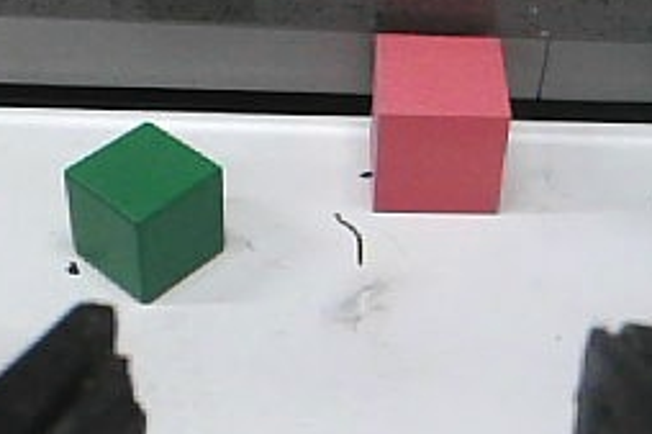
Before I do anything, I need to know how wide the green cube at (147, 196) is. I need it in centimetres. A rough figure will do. ~7 cm
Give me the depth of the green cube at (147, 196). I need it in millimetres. ~518 mm
